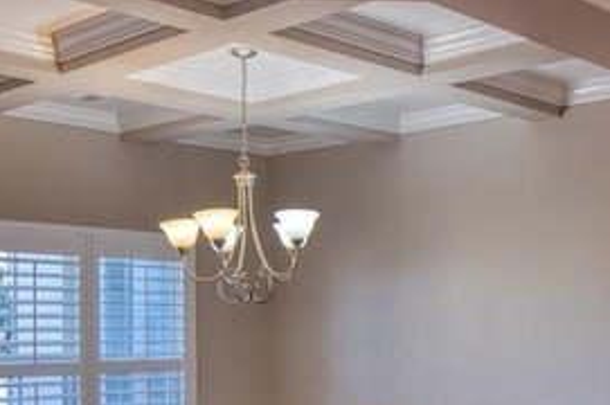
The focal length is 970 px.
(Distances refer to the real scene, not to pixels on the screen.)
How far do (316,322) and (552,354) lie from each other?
1.88 metres

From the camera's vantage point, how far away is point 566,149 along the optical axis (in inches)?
200

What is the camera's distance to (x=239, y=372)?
6558 mm

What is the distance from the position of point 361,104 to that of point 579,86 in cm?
121

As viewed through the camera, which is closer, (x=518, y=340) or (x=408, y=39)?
(x=408, y=39)

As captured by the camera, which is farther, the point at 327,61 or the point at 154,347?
the point at 154,347

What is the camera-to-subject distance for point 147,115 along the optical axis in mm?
5784

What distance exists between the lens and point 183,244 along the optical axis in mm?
4485

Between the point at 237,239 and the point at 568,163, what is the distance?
7.47ft

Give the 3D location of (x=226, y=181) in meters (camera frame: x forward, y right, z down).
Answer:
(6.55, -0.51, -0.13)

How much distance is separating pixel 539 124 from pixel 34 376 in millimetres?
3130

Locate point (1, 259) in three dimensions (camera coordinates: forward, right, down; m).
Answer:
(5.50, -1.63, 0.32)

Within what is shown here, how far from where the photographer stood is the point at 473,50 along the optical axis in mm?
4106

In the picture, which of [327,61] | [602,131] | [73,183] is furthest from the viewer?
[73,183]

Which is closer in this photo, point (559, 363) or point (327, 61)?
point (327, 61)

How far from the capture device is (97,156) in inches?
236

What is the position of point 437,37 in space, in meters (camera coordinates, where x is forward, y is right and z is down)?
(4.20, 0.58, -0.71)

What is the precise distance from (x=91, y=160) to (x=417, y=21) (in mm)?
2614

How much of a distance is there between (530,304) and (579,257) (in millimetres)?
406

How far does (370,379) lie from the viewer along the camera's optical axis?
19.9 feet

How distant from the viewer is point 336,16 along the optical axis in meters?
3.94

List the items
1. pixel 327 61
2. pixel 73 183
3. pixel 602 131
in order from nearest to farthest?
1. pixel 327 61
2. pixel 602 131
3. pixel 73 183

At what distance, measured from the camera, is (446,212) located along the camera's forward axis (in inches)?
224
